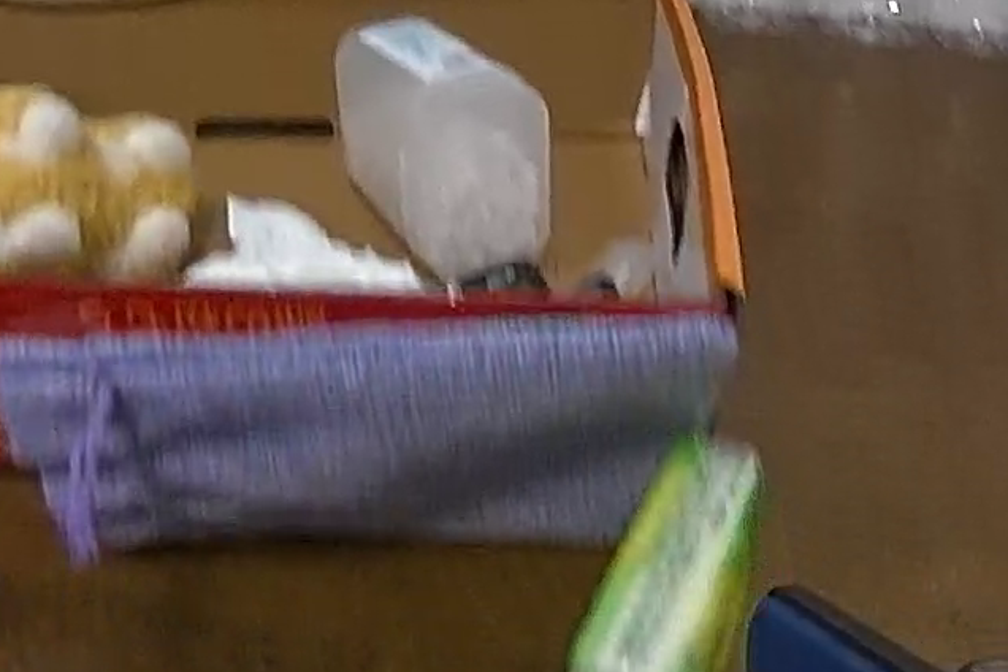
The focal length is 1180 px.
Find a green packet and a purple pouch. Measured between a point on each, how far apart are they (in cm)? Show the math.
Green packet: pixel (666, 649), depth: about 18.9 cm
Purple pouch: pixel (365, 435), depth: about 22.4 cm
Difference in the image plane: about 6.1 cm
Depth difference = 22.4 - 18.9 = 3.5 cm
Straight-line distance = sqrt(difference in the image plane^2 + depth difference^2) = sqrt(6.1^2 + 3.5^2) = 7.0 cm
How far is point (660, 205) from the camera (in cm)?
38.7
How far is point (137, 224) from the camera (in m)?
0.36
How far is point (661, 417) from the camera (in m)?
0.22
